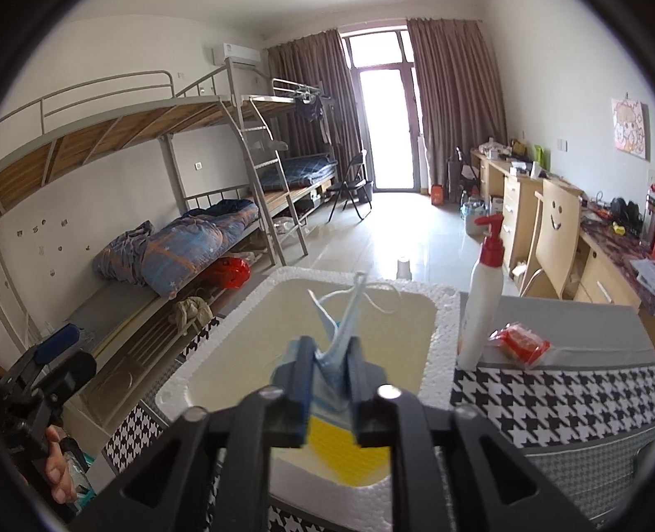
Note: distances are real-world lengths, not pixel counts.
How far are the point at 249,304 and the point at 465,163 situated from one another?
318.8 centimetres

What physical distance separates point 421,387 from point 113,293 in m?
1.933

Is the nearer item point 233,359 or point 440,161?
point 233,359

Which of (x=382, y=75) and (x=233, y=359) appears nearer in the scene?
(x=233, y=359)

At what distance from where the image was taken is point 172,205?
7.116ft

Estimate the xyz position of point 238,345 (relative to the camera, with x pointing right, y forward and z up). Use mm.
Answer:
(-70, 185, -62)

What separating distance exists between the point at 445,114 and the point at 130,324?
12.799 feet

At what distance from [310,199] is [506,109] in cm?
296.0

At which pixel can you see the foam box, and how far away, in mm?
(442, 328), 150 mm

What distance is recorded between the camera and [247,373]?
0.615 ft

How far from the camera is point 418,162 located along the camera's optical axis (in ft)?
10.946

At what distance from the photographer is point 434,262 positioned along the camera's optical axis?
193.1 centimetres

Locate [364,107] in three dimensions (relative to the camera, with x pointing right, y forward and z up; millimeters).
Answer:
(529, 3175, 2333)

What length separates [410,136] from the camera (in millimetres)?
3187

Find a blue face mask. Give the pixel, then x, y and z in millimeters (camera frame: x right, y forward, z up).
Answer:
[335,361], at (3, 95, -38)

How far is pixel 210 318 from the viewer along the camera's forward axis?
5.232 ft

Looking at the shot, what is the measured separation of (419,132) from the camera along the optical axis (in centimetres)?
311.0

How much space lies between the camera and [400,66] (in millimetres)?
2667

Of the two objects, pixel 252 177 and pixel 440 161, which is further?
pixel 440 161
